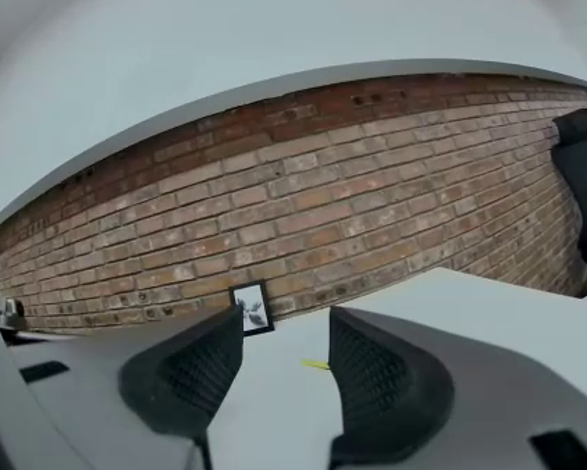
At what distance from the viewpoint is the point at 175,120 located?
0.537m

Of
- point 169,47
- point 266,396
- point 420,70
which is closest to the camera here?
point 266,396

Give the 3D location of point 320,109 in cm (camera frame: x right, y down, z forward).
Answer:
(9.4, -41.9, 62.4)

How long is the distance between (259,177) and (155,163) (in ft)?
1.258

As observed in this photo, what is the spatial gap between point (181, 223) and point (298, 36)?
2.298 feet

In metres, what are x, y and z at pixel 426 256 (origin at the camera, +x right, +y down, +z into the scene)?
(0.435, 0.079, 0.634)

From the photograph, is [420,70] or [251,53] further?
[420,70]

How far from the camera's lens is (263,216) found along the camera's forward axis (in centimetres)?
62.8

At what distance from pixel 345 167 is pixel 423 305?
44.5cm

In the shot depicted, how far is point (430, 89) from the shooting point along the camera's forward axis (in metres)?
0.627

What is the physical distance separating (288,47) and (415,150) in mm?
532

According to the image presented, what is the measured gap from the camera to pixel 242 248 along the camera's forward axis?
62.9cm

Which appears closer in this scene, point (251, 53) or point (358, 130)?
point (251, 53)

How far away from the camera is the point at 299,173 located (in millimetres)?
628

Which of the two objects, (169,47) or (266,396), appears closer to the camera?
(266,396)

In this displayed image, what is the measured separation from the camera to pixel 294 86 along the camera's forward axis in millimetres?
549

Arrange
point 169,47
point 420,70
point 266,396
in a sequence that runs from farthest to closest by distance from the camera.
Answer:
point 420,70, point 169,47, point 266,396

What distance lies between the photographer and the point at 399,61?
19.62 inches

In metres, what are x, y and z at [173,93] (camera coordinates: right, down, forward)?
(-0.352, -0.404, 0.475)

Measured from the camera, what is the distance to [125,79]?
0.468 meters

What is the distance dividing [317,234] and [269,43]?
60.6 centimetres

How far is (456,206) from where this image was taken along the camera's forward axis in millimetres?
634

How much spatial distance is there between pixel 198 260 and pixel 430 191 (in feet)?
2.611
